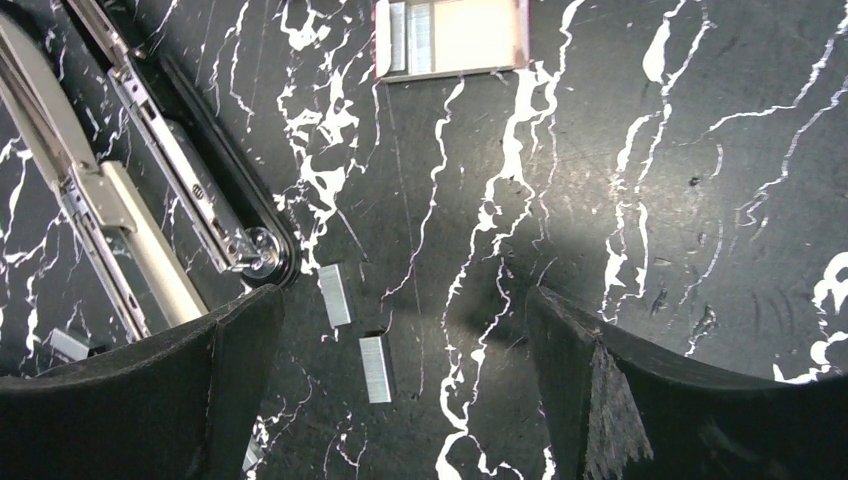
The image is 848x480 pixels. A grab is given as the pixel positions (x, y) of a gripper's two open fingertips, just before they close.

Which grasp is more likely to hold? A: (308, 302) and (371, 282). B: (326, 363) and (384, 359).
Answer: A

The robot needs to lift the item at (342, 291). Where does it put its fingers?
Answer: [[312, 298], [368, 287]]

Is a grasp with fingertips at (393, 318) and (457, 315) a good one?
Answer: No

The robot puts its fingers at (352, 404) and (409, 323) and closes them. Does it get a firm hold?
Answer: No

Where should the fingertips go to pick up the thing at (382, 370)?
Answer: [[350, 369], [410, 363]]

